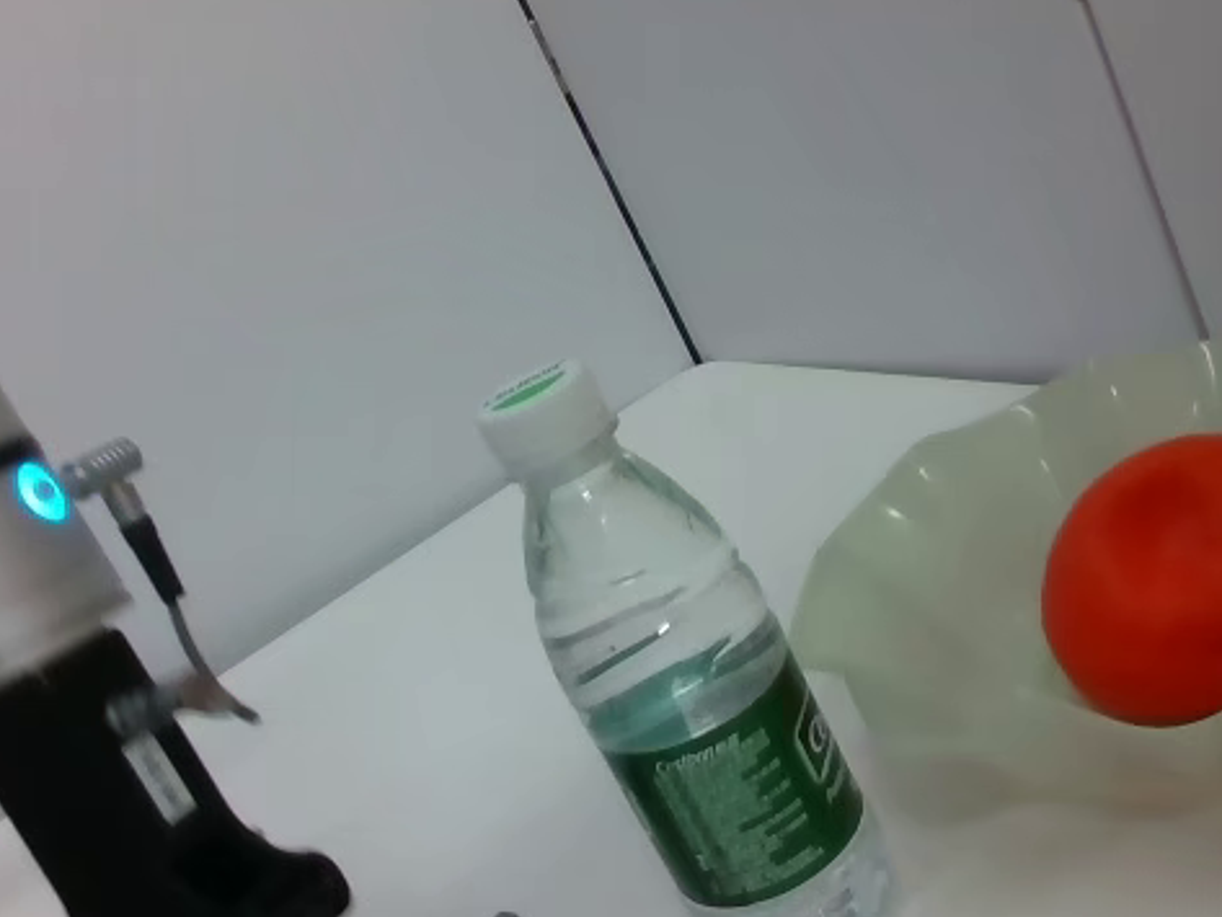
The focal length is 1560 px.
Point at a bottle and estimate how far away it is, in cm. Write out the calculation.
Position in the image: (662, 639)
Endpoints: (584, 719), (771, 615)
Size in pixels = √((771 - 584)² + (719 - 615)²) = 214 px
Real size ≈ 5.7 cm
Distance = focal length · real size / size in pixels = 1560 · 5.7 / 214 = 41.6 cm
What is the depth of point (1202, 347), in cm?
54.1
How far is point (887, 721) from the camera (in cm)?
43.6
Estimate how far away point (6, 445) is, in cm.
38.2
